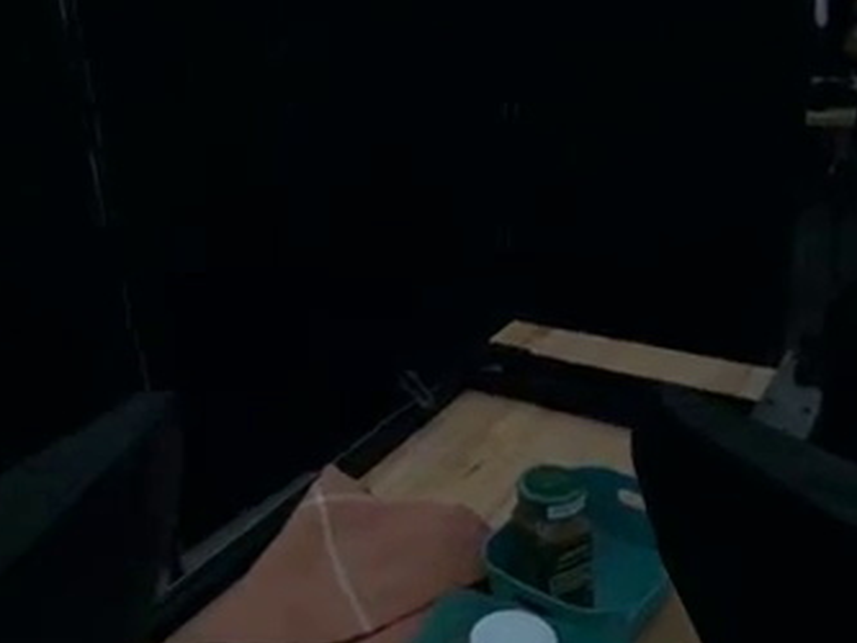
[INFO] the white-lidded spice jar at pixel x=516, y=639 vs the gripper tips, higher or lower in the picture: lower
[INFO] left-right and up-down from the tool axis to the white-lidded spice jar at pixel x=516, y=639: right: 8.4 cm, then down: 26.9 cm
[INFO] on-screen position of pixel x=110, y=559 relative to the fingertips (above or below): below
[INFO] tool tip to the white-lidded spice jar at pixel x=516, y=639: 37.8 cm
